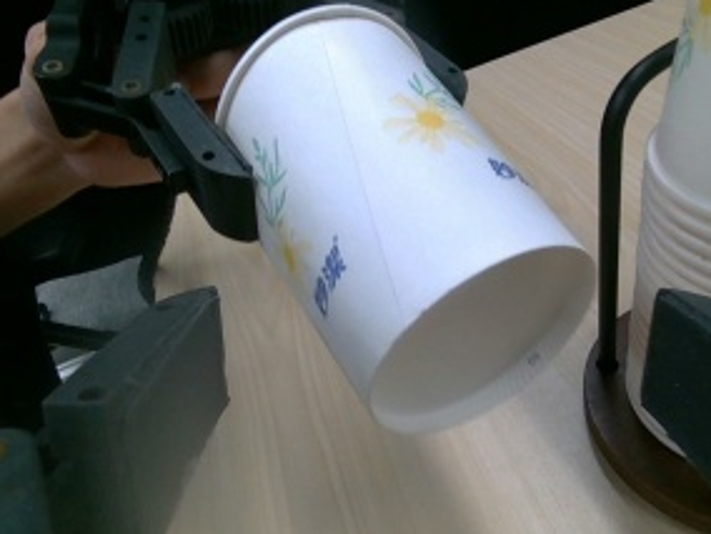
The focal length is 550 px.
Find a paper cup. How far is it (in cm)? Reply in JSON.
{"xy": [434, 267], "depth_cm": 9.2}
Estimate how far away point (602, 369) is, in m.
0.22
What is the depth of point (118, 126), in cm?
14.4
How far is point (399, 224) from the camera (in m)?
0.10
